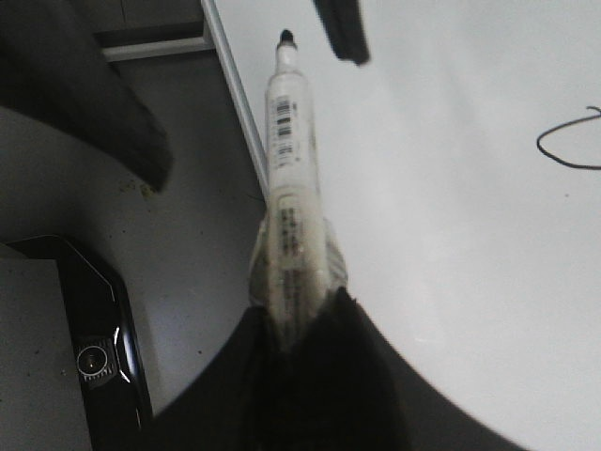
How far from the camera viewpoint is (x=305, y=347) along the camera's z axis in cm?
9.2

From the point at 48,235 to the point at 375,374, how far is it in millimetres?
973

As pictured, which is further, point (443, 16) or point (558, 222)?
point (443, 16)

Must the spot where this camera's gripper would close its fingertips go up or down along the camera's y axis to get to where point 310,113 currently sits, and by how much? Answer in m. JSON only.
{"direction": "up", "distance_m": 0.062}

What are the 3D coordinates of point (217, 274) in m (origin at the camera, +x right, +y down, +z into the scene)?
(-0.191, 0.143, 1.100)

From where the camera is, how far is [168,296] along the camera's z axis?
106.0cm

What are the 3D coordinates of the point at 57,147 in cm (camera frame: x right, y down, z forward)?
(-56.4, -15.9, 109.6)

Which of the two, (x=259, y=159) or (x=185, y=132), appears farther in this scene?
(x=185, y=132)

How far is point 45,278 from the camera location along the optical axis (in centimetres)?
79.1

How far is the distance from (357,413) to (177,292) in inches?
41.26

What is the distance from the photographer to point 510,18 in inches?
11.77

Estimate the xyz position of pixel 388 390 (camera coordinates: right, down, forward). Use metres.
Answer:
(0.015, 0.028, 0.075)

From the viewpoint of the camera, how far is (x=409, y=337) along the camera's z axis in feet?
1.149

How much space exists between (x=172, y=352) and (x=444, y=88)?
0.891m

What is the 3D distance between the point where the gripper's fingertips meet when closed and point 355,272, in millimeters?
269

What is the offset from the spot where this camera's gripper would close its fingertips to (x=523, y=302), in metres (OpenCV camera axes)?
(0.141, 0.024, 0.181)

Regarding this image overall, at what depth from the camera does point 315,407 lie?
78mm

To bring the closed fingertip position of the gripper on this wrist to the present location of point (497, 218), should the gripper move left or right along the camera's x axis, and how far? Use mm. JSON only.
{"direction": "right", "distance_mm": 129}

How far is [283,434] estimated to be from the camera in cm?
6.4

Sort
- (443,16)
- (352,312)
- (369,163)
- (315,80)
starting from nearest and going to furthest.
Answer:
(352,312) → (443,16) → (369,163) → (315,80)

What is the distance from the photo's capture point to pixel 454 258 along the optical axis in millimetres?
326

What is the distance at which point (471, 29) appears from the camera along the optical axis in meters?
0.315

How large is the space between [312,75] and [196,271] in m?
0.775

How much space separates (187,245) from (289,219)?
102.1cm

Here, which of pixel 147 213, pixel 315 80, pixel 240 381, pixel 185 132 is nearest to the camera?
pixel 240 381

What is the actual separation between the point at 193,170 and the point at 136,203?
15.9 centimetres
